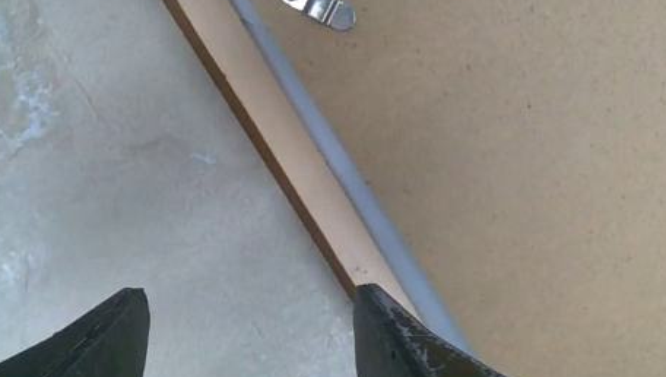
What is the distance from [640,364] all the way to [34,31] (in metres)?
0.244

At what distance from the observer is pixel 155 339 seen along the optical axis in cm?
22.0

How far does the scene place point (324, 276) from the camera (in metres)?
0.241

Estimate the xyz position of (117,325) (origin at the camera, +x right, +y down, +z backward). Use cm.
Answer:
(-4.0, 2.5, -11.2)

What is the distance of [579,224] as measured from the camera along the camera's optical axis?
0.229 m

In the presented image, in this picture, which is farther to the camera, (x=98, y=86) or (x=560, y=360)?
(x=560, y=360)

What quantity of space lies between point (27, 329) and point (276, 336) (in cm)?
8.8

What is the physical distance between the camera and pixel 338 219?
22.6 centimetres

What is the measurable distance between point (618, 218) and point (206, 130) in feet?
0.490

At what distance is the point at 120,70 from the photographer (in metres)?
0.210

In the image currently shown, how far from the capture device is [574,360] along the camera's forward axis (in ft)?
0.777

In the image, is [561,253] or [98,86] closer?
[98,86]

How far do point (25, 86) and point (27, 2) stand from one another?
1.09 inches

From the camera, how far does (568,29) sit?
0.218 metres

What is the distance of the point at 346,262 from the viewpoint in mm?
229

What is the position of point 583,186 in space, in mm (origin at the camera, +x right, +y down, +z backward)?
(87, -1, -227)

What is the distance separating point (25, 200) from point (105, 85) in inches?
1.86

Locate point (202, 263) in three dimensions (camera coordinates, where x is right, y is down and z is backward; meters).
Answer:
(-0.048, 0.027, -0.224)

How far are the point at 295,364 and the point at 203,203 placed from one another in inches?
2.81

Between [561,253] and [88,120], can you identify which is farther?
[561,253]

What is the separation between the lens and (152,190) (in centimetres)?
21.7
